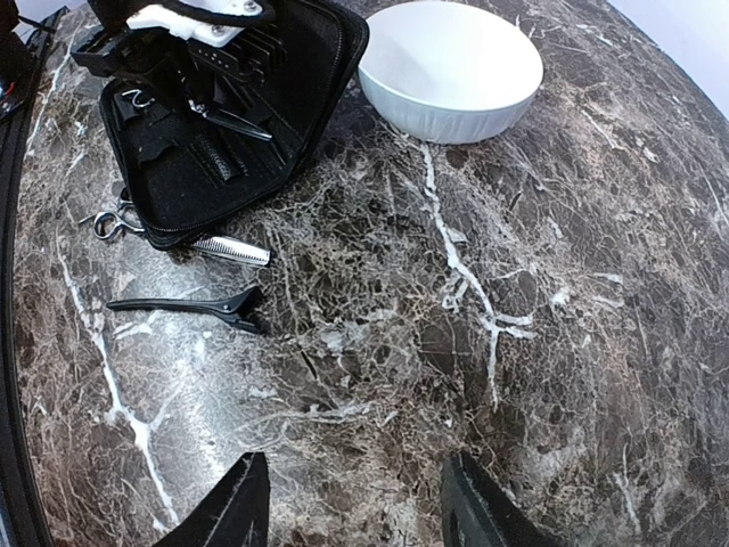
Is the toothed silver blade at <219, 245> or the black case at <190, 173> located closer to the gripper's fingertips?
toothed silver blade

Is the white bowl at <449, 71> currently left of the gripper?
no

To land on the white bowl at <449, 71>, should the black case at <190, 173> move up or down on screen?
up

